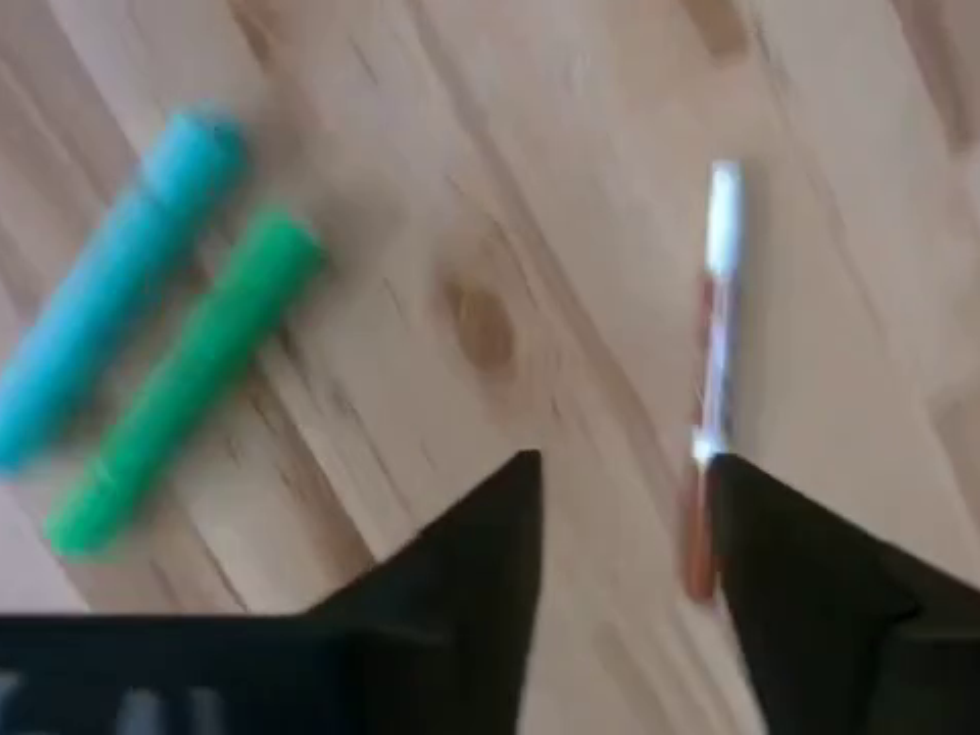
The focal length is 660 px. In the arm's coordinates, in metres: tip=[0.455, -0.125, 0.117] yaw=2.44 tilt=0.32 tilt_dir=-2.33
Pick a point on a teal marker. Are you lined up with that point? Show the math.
Teal marker: pixel (107, 284)
Where the gripper would land: (606, 424)
Error right in the image ≈ -0.149 m
Error up in the image ≈ 0.044 m
Image right, in the arm's axes = (cos(yaw), sin(yaw)) = (cos(2.44), sin(2.44)) = (-0.764, 0.645)
Image up, in the arm's axes = (-sin(yaw), cos(yaw)) = (-0.645, -0.764)
Move = error right × image right + error up × image up = -0.149 × (-0.764, 0.645) + 0.044 × (-0.645, -0.764) = (0.085, -0.130) m
Target = tip + move = (0.455, -0.125) + (0.085, -0.130) = (0.540, -0.255) m
Distance to move = √(0.085² + (-0.130)²) = 0.155 m
Lined up (within 0.02 m)? 0.155 ≥ 0.02, so no
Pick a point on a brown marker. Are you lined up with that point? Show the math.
Brown marker: pixel (709, 368)
Where the gripper would land: (606, 424)
Error right in the image ≈ 0.033 m
Error up in the image ≈ 0.017 m
Image right, in the arm's axes = (cos(yaw), sin(yaw)) = (cos(2.44), sin(2.44)) = (-0.764, 0.645)
Image up, in the arm's axes = (-sin(yaw), cos(yaw)) = (-0.645, -0.764)
Move = error right × image right + error up × image up = 0.033 × (-0.764, 0.645) + 0.017 × (-0.645, -0.764) = (-0.036, 0.008) m
Target = tip + move = (0.455, -0.125) + (-0.036, 0.008) = (0.419, -0.117) m
Distance to move = √((-0.036)² + 0.008²) = 0.037 m
Lined up (within 0.02 m)? 0.037 ≥ 0.02, so no
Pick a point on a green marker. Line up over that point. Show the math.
Green marker: pixel (186, 382)
Where the gripper would land: (606, 424)
Error right in the image ≈ -0.125 m
Error up in the image ≈ 0.015 m
Image right, in the arm's axes = (cos(yaw), sin(yaw)) = (cos(2.44), sin(2.44)) = (-0.764, 0.645)
Image up, in the arm's axes = (-sin(yaw), cos(yaw)) = (-0.645, -0.764)
Move = error right × image right + error up × image up = -0.125 × (-0.764, 0.645) + 0.015 × (-0.645, -0.764) = (0.086, -0.092) m
Target = tip + move = (0.455, -0.125) + (0.086, -0.092) = (0.541, -0.217) m
Distance to move = √(0.086² + (-0.092)²) = 0.126 m
Lined up to begin with (within 0.02 m)? 0.126 ≥ 0.02, so no
